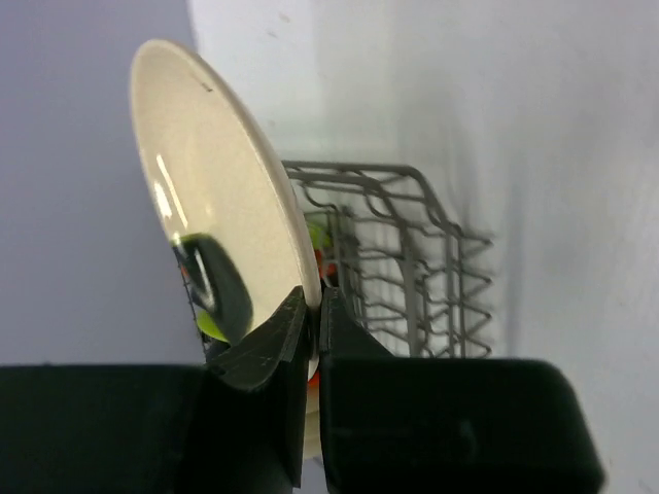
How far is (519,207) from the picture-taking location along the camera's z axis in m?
0.25

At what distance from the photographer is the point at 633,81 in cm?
18.7

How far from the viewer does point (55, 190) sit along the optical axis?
0.46 m

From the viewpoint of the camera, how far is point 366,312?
16.14 inches

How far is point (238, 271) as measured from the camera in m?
0.21

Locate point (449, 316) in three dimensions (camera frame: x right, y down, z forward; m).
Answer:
(0.094, 0.052, 0.324)

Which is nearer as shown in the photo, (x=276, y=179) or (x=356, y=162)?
(x=276, y=179)

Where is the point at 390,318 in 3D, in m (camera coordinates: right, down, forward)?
(0.055, 0.062, 0.378)

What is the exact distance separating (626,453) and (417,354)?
0.537ft

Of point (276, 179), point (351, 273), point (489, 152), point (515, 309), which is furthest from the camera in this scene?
point (351, 273)

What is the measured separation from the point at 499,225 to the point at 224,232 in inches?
6.94

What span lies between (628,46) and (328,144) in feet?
0.77

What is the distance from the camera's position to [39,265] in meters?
0.47

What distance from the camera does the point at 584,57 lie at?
199mm

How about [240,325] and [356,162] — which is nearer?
[240,325]

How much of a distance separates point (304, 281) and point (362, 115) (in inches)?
9.23

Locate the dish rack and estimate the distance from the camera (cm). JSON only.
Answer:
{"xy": [411, 268], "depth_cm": 33.6}

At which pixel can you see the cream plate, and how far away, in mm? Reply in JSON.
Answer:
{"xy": [215, 185], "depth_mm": 195}

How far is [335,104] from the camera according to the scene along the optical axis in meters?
0.35
